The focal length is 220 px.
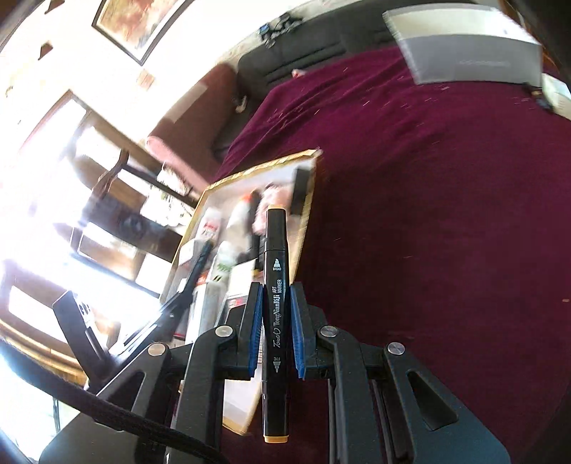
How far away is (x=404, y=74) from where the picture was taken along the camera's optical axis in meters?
0.27

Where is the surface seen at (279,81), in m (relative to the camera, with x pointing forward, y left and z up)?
(1.189, -0.034, 0.999)

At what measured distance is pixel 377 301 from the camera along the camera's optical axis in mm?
164

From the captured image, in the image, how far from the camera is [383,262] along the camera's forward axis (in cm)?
17.7

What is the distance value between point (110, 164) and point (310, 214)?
3221mm

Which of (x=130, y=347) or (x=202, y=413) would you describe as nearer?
(x=202, y=413)

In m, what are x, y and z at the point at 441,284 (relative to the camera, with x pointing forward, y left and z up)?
(0.135, -0.134, -0.040)

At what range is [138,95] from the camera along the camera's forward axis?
1.77m

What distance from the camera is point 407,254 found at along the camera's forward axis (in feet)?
0.54

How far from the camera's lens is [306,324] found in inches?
3.19

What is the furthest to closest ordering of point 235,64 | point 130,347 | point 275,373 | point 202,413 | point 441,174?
point 235,64, point 441,174, point 130,347, point 275,373, point 202,413

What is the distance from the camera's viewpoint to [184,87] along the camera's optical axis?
1.67 metres

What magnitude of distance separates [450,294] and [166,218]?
7.249 ft

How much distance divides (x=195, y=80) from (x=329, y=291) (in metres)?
2.17

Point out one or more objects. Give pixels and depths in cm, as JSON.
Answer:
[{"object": "maroon cloth", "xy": [445, 214], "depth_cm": 15.6}, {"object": "orange-capped marker", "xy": [274, 314], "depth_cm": 10.4}]

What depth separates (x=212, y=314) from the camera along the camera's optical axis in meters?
0.25

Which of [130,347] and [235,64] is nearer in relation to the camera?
[130,347]

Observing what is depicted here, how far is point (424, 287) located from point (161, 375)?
0.596 ft
